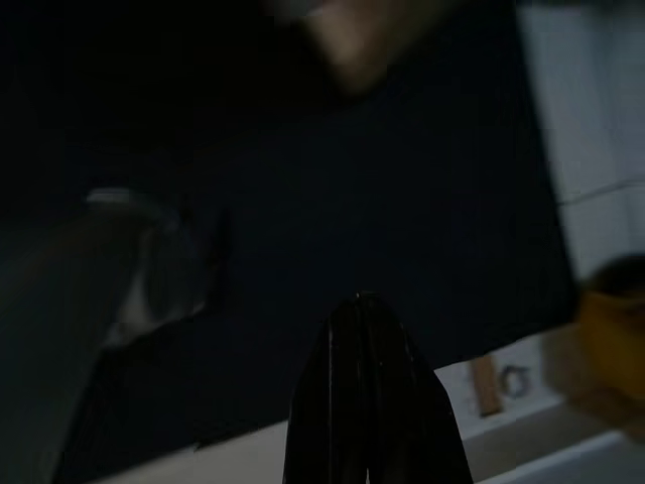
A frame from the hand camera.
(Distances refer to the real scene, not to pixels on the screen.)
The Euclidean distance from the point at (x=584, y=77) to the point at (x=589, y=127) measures 66 mm.
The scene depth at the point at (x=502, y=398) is 556 mm.
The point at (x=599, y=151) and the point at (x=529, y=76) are 137 mm apart.
